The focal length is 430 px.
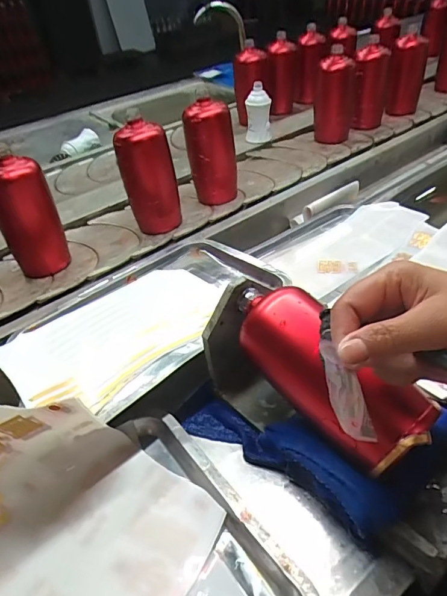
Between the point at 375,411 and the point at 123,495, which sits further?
the point at 123,495

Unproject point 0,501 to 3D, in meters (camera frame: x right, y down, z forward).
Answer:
(-0.190, 0.174, 0.367)

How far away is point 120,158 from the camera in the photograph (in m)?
0.68

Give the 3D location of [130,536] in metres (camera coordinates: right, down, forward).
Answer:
(-0.077, 0.197, 0.355)

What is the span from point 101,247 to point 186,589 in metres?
0.54

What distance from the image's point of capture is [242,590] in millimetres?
313

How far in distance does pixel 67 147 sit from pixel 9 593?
1.02m

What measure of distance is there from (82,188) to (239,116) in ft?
1.53

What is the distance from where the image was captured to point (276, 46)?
1.22 meters

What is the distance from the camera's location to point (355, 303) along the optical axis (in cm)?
26.4

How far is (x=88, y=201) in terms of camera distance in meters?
0.89

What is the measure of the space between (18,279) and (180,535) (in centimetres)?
48.2

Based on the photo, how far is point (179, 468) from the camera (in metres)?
0.40

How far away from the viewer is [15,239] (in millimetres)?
635

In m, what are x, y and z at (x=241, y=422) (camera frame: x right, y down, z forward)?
(0.018, 0.125, 0.432)

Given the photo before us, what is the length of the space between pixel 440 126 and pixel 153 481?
1.00m

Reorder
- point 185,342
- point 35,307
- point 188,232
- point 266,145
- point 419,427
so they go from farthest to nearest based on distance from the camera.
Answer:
point 266,145 → point 188,232 → point 35,307 → point 185,342 → point 419,427

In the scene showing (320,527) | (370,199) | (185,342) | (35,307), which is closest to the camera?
(320,527)

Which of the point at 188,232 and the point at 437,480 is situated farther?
the point at 188,232

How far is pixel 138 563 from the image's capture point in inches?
13.33

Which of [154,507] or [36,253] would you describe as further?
[36,253]

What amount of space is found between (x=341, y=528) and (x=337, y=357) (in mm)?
176

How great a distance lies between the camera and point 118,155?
67.8 cm
